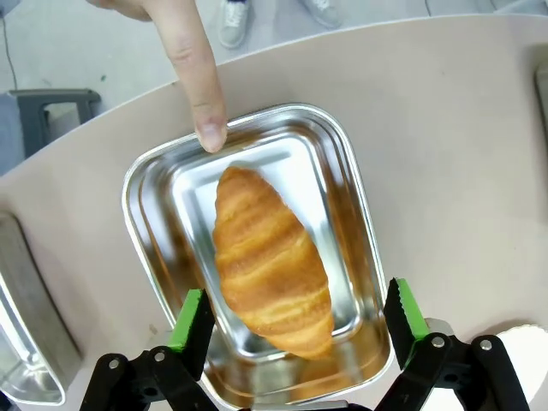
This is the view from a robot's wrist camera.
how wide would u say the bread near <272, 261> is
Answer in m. 0.063 m.
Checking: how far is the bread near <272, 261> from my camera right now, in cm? 17.7 cm.
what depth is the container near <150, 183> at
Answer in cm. 17.5 cm.
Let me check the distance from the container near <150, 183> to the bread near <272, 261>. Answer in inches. 3.4 in.
